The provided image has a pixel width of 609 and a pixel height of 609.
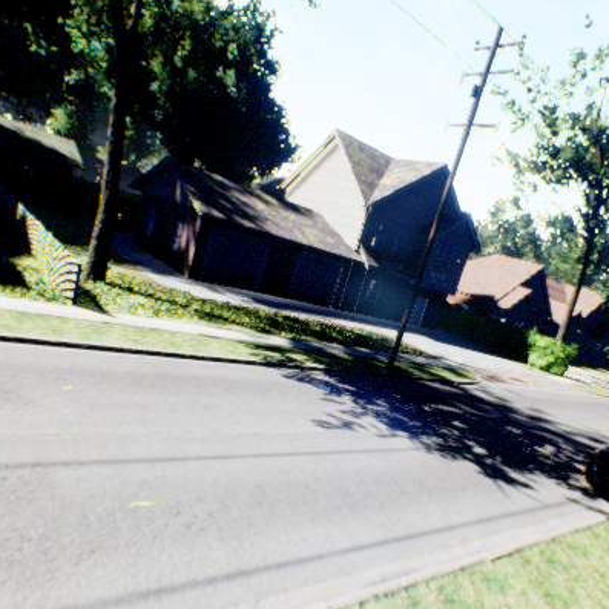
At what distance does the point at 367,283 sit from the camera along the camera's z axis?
33.4 m

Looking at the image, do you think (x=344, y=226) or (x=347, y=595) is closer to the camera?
(x=347, y=595)

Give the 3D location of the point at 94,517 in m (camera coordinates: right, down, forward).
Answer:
(-2.46, 2.56, 5.98)

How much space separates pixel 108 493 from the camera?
6527 mm

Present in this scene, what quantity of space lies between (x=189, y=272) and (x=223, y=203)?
4136mm

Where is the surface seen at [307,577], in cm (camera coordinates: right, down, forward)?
(4, 333, 567)

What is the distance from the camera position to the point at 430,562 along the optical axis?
21.4 ft

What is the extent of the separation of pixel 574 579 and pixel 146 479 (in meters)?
6.64

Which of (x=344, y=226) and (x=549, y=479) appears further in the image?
(x=344, y=226)

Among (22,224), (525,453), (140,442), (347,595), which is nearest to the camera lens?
(347,595)

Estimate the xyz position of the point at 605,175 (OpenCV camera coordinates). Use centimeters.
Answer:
(1878, -803, 2945)

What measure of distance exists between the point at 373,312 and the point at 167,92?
3653cm

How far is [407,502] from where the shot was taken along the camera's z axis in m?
8.17

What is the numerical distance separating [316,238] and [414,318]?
36.3ft

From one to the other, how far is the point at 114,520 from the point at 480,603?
468cm

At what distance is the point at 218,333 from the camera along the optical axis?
16480 millimetres

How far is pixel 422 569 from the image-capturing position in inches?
248

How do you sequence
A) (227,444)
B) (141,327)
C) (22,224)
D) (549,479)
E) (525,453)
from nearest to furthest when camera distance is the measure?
(227,444), (549,479), (525,453), (141,327), (22,224)

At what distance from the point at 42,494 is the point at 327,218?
30.5 meters

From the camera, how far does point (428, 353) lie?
25.5 m

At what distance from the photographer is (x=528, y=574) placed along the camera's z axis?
6.54 metres

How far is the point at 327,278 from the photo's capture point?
31.7m

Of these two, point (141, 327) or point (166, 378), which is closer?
point (166, 378)
